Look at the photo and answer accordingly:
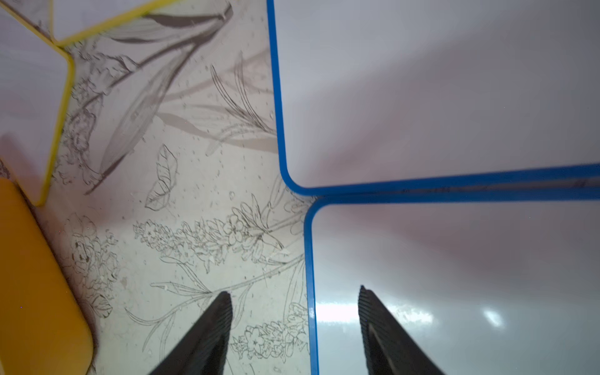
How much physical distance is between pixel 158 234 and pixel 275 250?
0.437 feet

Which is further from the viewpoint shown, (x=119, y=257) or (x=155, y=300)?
(x=119, y=257)

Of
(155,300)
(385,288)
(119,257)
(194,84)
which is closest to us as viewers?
(385,288)

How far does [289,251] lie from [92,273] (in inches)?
10.91

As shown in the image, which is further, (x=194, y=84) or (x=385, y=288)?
(x=194, y=84)

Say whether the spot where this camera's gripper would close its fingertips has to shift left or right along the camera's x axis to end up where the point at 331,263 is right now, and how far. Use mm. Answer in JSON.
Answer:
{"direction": "right", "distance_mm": 25}

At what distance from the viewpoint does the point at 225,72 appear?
0.18m

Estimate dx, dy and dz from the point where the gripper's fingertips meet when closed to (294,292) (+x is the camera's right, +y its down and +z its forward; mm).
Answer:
(-1, 24, 62)

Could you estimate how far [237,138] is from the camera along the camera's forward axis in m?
0.17

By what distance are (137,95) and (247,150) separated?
0.15 m

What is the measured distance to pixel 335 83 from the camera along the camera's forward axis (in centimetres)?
14.2

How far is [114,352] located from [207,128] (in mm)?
274

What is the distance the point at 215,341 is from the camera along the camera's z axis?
0.08m

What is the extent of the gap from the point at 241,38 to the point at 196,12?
5.9 cm

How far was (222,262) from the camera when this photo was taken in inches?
7.21

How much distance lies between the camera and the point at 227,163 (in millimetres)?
179

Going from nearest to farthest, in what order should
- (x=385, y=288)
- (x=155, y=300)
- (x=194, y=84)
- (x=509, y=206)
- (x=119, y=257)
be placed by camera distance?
(x=509, y=206) < (x=385, y=288) < (x=194, y=84) < (x=155, y=300) < (x=119, y=257)

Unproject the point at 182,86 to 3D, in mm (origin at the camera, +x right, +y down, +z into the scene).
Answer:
(-105, -85, 197)

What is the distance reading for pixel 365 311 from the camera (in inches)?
3.50

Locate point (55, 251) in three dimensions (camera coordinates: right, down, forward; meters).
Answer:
(-0.340, 0.089, 0.298)

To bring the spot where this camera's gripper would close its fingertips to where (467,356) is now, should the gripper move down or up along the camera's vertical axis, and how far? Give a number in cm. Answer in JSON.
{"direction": "down", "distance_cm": 3.9}

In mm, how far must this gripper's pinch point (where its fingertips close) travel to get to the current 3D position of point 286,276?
66

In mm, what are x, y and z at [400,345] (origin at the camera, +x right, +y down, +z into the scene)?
(32, 46, 64)

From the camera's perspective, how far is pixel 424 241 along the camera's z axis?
124 millimetres

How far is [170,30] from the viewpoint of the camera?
202 mm

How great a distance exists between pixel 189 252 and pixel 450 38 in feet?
0.80
